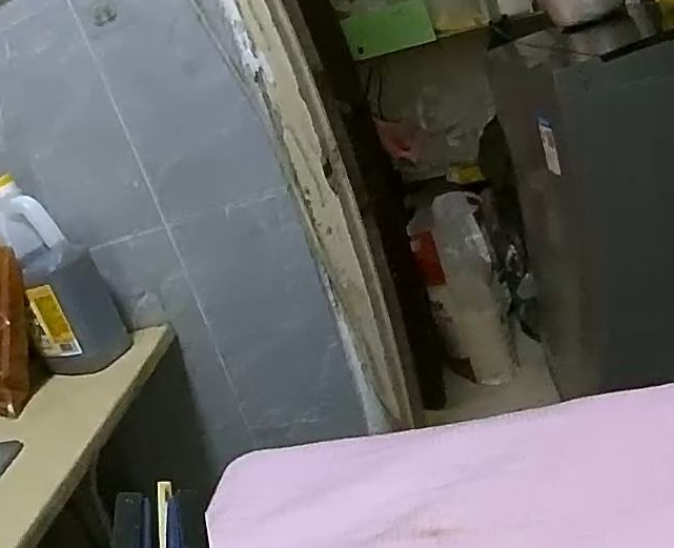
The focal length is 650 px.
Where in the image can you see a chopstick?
(164, 503)

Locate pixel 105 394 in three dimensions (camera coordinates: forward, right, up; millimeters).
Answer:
(655, -247, -130)

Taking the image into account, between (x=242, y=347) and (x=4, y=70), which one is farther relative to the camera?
(x=242, y=347)

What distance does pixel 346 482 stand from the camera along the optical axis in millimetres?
426

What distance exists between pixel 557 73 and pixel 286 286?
23.10 inches

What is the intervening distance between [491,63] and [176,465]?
106.5 cm

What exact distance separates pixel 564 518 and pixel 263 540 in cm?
19.3

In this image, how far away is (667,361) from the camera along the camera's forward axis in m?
1.169

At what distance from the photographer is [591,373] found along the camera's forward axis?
4.163 feet

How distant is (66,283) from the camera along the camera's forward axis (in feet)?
2.240

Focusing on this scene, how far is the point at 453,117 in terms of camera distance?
1898 mm

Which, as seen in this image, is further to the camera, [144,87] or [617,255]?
[617,255]

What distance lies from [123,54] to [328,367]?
44.5 centimetres

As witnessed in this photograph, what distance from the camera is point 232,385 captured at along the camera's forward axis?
823mm

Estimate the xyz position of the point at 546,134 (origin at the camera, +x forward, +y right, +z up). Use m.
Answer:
(1.126, 0.393, 0.255)

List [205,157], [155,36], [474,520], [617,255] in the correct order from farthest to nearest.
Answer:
[617,255] → [205,157] → [155,36] → [474,520]

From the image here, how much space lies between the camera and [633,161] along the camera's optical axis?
1018 millimetres

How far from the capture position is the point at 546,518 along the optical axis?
353 mm
